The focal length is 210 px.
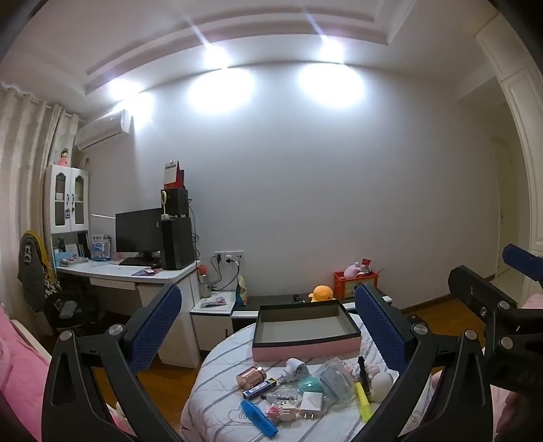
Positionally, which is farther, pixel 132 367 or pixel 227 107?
pixel 227 107

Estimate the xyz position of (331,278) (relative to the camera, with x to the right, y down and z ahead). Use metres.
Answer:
(0.539, 0.454, 1.657)

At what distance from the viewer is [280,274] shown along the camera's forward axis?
1671 mm

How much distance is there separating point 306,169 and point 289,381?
1.527 metres

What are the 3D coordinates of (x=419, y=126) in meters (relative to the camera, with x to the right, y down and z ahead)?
(1.607, -1.019, 1.577)

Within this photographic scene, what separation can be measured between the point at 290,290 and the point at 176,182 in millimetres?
1245

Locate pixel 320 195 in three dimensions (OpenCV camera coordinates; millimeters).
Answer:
(434, -229, 1643)

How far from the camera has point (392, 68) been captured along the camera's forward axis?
150.0 cm

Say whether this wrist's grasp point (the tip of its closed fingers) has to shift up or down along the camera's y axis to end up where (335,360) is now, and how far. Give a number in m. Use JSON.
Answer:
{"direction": "down", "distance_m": 0.229}

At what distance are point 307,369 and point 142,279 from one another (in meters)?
1.193

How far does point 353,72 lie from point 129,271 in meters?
2.725

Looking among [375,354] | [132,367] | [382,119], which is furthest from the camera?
[382,119]

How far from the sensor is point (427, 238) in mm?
1613

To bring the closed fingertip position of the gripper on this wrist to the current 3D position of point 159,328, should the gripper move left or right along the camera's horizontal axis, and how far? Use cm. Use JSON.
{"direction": "left", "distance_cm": 5.2}

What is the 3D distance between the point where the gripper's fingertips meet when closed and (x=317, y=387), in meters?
0.354

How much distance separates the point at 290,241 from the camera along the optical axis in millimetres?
1661

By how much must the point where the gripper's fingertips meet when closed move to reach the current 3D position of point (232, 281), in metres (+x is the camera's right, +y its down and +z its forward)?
(-0.285, 0.441, 1.539)

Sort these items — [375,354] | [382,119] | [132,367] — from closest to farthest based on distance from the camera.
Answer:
[132,367] < [375,354] < [382,119]

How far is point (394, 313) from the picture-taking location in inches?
3.00

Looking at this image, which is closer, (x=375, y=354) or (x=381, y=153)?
(x=375, y=354)

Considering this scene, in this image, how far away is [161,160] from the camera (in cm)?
169.2

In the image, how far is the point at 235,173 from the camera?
1.663 m

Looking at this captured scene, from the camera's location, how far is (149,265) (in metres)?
1.435

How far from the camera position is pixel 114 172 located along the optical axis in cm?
172.7

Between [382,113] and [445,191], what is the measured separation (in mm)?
1052

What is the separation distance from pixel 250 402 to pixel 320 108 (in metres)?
1.973
